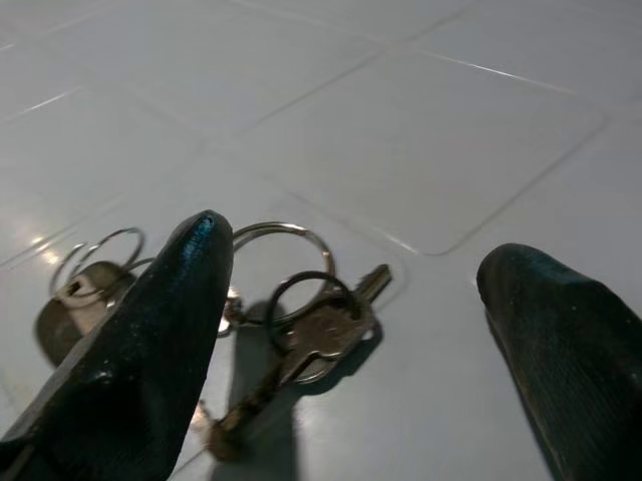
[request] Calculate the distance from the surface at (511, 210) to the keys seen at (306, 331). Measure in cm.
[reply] Around 8.1 cm.
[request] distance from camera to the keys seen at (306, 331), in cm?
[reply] Looks like 10.8 cm.
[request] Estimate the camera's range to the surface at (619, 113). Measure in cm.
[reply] 16.3 cm.
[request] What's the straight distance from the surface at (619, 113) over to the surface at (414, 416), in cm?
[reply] About 14.9 cm.
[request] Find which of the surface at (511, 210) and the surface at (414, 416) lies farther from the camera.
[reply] Probably the surface at (511, 210).
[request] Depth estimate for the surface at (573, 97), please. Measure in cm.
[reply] The depth is 17.2 cm.
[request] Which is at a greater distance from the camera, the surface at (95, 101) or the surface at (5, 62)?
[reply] The surface at (5, 62).
